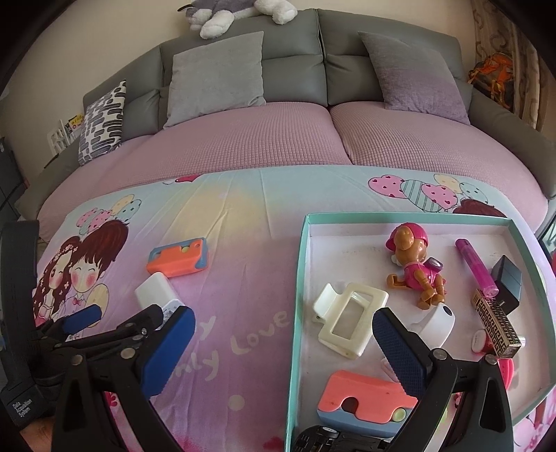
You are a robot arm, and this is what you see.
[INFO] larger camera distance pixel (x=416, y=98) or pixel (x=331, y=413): Pixel (x=416, y=98)
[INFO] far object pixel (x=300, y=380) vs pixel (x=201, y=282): Pixel (x=201, y=282)
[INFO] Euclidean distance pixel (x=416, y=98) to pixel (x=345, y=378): 32.1in
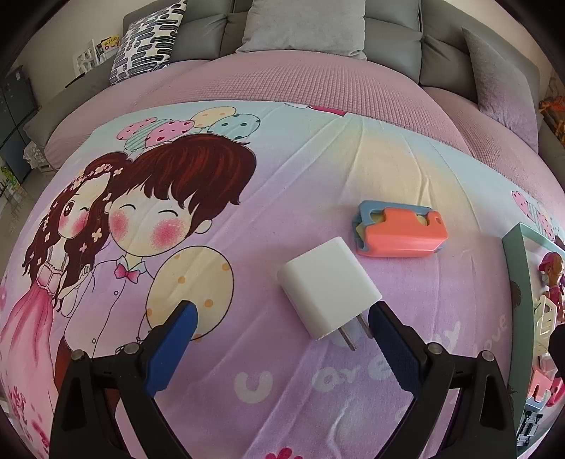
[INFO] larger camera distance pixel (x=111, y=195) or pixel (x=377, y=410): Pixel (x=111, y=195)
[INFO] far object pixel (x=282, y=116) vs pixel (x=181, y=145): Pixel (x=282, y=116)
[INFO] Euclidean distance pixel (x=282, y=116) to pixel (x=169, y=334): 9.4in
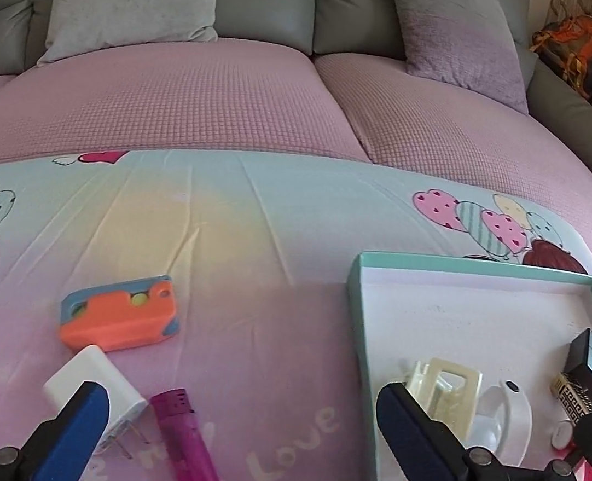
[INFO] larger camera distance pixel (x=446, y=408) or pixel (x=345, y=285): Pixel (x=345, y=285)
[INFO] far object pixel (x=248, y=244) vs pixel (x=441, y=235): Pixel (x=441, y=235)
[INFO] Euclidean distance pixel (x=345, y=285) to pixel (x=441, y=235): 4.5in
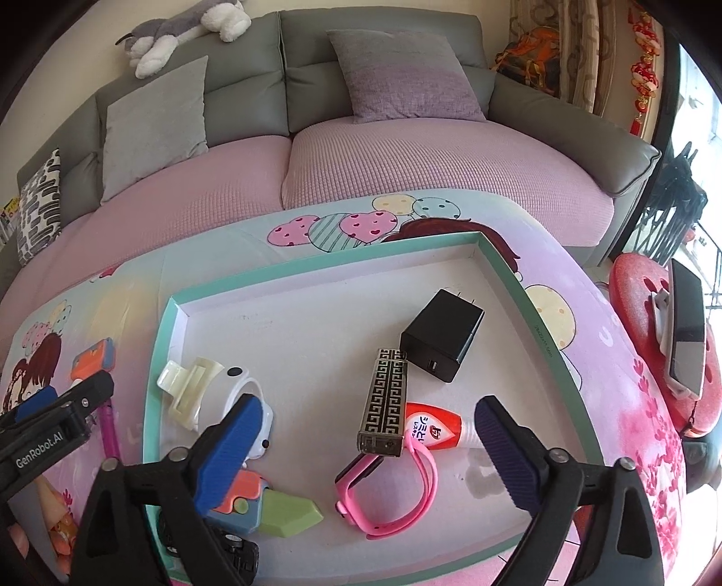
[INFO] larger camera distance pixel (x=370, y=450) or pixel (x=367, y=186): Pixel (x=367, y=186)
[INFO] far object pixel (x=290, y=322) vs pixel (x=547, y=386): Pixel (x=290, y=322)
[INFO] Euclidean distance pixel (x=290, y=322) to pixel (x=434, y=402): 4.9in
